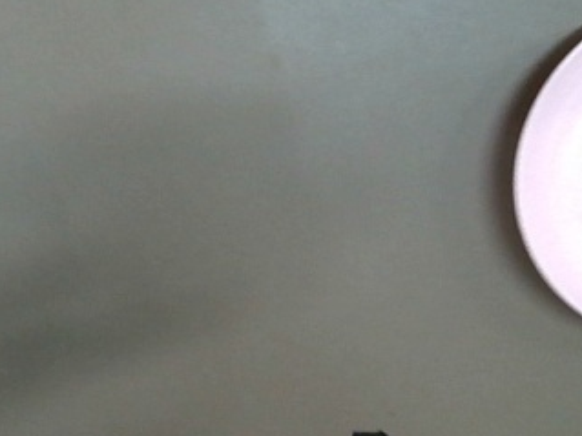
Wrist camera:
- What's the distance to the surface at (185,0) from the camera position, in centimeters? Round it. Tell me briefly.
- About 40 centimeters from the camera.
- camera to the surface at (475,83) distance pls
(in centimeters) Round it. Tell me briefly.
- 42 centimeters or so.
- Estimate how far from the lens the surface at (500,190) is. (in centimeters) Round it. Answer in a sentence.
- I'd estimate 43 centimeters.
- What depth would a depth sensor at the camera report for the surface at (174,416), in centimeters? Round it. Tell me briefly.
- Approximately 45 centimeters.
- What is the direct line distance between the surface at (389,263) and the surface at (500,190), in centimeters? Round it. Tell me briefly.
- Around 8 centimeters.
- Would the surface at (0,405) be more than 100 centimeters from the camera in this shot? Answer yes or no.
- no
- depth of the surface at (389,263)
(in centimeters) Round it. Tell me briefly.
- Roughly 44 centimeters from the viewpoint.
